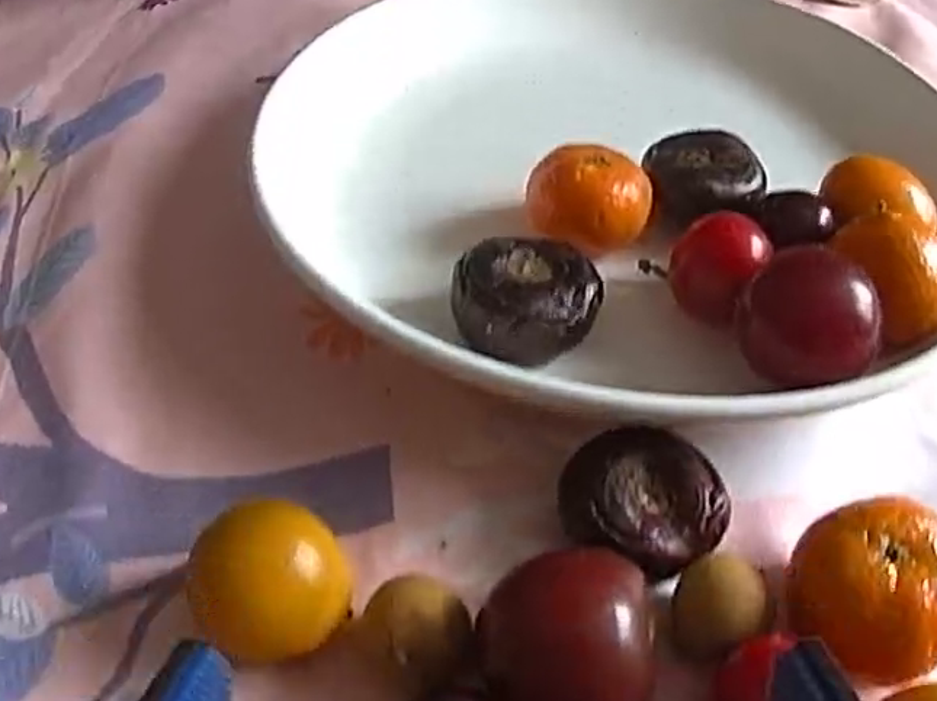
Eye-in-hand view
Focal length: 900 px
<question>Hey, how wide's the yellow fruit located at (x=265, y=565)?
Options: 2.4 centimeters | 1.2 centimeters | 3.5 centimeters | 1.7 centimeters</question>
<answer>3.5 centimeters</answer>
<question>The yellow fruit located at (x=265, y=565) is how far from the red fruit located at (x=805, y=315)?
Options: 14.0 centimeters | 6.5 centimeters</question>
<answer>14.0 centimeters</answer>
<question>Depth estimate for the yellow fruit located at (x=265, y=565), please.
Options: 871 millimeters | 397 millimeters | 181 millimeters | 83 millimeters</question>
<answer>181 millimeters</answer>
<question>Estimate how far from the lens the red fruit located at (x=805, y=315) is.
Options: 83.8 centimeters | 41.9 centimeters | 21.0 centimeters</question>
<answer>21.0 centimeters</answer>
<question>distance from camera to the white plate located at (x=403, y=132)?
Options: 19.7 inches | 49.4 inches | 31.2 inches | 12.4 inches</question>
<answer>12.4 inches</answer>
